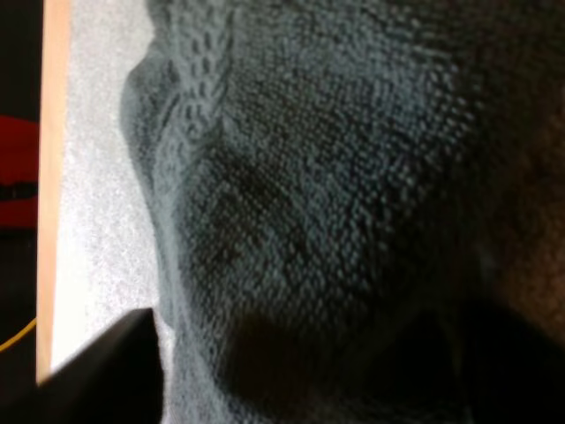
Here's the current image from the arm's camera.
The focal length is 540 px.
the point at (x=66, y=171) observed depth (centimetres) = 37.6
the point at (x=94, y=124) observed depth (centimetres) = 32.0
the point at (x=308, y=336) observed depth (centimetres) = 10.8
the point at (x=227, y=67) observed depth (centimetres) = 12.5
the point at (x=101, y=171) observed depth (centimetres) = 32.3
